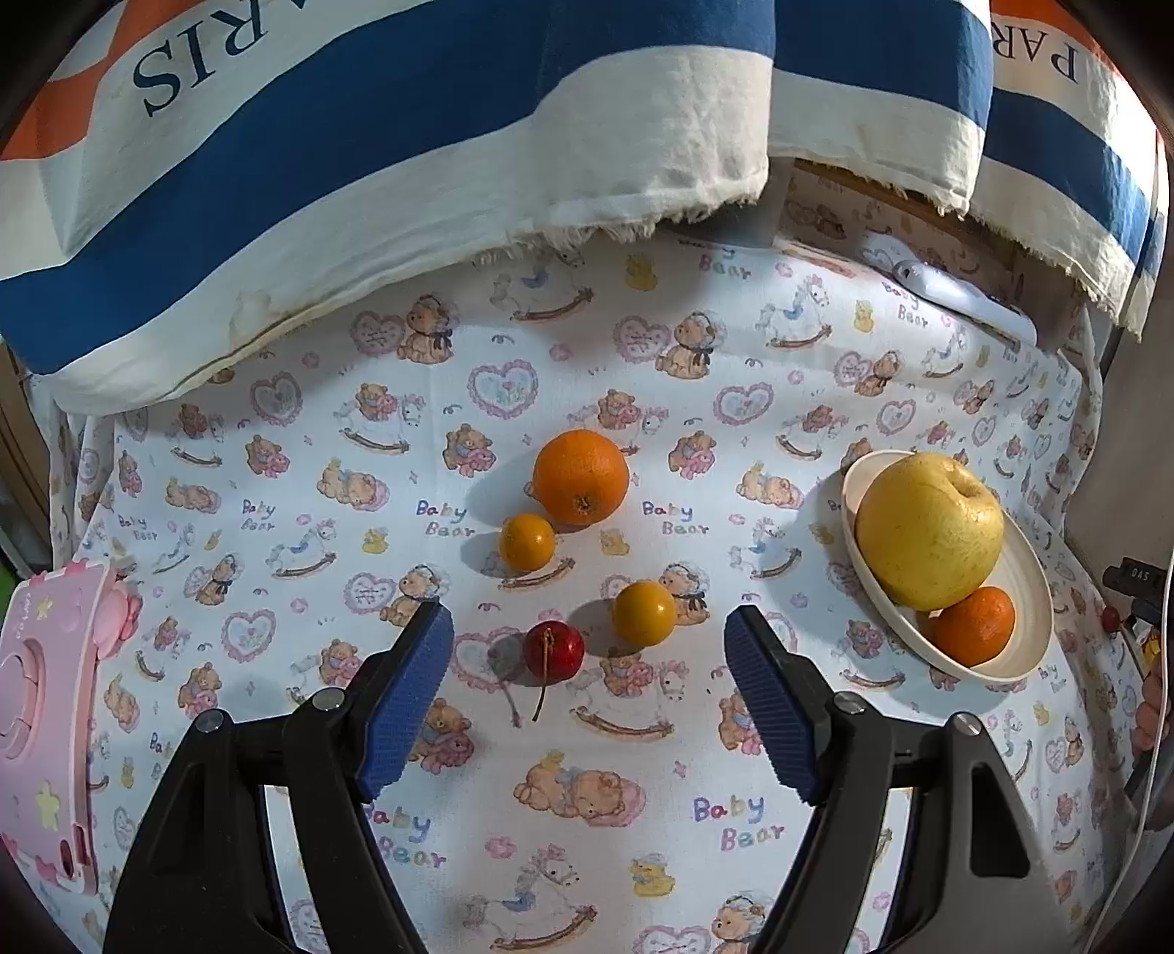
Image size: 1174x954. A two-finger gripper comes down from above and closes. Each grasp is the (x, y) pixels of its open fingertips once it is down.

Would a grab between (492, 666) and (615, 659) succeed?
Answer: Yes

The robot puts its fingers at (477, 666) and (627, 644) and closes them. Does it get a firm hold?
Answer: No

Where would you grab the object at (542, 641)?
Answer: [[501, 658], [605, 656]]

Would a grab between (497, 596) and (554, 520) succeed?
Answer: No

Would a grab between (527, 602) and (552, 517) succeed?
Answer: No

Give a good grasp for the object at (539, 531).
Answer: [[472, 558], [583, 553]]

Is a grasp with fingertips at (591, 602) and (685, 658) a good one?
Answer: Yes

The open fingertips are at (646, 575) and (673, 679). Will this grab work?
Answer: Yes

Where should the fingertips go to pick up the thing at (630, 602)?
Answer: [[588, 610], [693, 641]]

